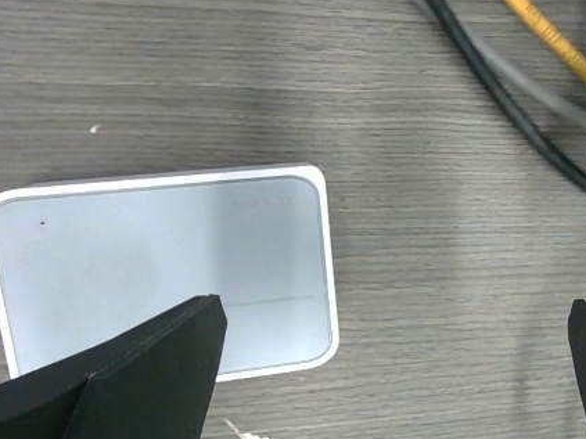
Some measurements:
farther object (the surface at x=205, y=312 | the surface at x=33, y=291): The surface at x=33, y=291.
the surface at x=96, y=256 depth (from camera): 7.8 inches.
distance between the surface at x=256, y=367 and the surface at x=535, y=284: 4.5 inches.
the surface at x=324, y=388 camera range: 9.1 inches.
the surface at x=452, y=114 depth: 8.6 inches.
